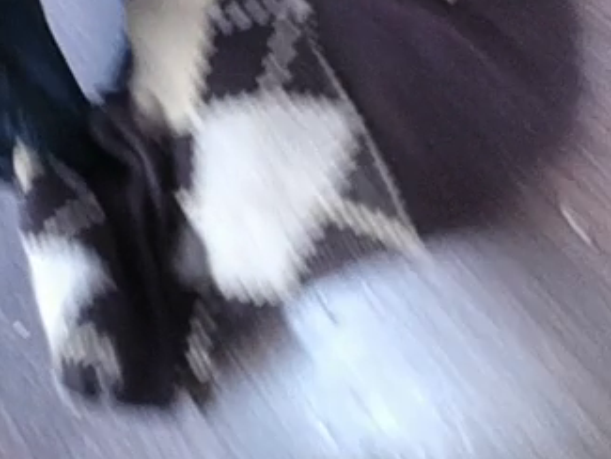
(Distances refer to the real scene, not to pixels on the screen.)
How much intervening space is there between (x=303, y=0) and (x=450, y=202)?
0.170ft

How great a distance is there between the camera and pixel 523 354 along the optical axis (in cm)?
9.1

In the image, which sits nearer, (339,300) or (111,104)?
(339,300)

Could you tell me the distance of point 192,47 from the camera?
0.135m

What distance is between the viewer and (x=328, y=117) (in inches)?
4.58

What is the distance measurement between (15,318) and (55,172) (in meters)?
0.068

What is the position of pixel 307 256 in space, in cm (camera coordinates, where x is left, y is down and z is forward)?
(0.0, 0.5, 11.6)

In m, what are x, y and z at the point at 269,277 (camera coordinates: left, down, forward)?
(0.007, 0.009, 0.120)

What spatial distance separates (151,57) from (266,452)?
9.1 centimetres

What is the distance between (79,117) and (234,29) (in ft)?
0.125

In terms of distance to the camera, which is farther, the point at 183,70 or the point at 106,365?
the point at 183,70

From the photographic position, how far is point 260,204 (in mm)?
122

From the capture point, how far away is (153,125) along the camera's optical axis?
0.139 meters

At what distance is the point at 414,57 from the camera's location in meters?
0.108

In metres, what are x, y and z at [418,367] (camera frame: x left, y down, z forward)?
(-0.018, 0.022, 0.101)

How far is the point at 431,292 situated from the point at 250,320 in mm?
37

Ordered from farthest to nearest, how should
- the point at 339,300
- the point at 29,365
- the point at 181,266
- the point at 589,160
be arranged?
the point at 29,365 → the point at 181,266 → the point at 339,300 → the point at 589,160

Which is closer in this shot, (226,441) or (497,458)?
(497,458)

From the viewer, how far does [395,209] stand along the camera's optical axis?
10.7 cm

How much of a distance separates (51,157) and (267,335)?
0.057 meters

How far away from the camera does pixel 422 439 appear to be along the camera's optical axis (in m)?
0.098

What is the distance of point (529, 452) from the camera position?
88 mm

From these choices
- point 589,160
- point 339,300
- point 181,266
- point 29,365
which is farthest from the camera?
point 29,365
